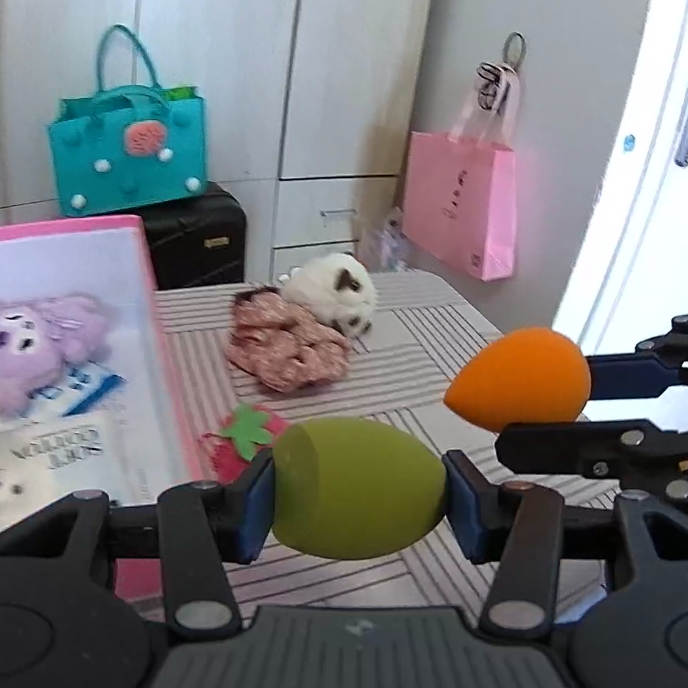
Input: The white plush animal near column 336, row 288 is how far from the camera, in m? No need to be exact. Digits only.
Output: 0.45
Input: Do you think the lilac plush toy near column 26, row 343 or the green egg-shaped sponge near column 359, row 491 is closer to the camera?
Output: green egg-shaped sponge
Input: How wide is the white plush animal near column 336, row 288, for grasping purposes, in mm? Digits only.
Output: 74
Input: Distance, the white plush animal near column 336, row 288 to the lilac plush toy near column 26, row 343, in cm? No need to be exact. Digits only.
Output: 25
